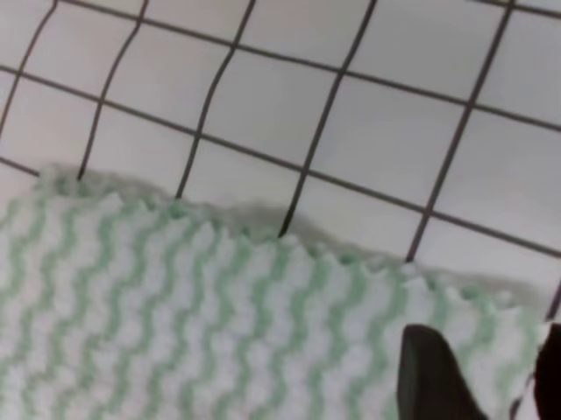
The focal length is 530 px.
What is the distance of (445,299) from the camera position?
185 millimetres

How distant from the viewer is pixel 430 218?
0.189 meters

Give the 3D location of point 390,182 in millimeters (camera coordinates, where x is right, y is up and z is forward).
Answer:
(43, 16, 194)

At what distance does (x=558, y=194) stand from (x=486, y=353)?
0.192 ft

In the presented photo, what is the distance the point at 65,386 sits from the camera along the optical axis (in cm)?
20.4

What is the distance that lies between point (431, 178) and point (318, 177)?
4.1 centimetres

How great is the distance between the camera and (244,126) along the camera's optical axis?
0.210 metres

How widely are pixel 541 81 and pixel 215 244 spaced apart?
12.9cm

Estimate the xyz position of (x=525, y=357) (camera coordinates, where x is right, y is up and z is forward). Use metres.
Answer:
(0.084, -0.043, 0.177)

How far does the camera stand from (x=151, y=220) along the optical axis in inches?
8.16

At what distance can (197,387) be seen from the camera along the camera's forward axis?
0.646 feet

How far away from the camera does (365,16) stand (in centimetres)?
20.4

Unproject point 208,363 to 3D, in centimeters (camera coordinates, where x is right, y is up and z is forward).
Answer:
(-2.3, -5.1, 19.7)

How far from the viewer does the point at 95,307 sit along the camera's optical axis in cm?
20.5

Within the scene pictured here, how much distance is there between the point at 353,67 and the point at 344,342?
0.102 meters

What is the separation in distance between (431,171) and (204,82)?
0.096 m

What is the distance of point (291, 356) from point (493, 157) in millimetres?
100

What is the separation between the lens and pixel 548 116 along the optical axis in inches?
7.24
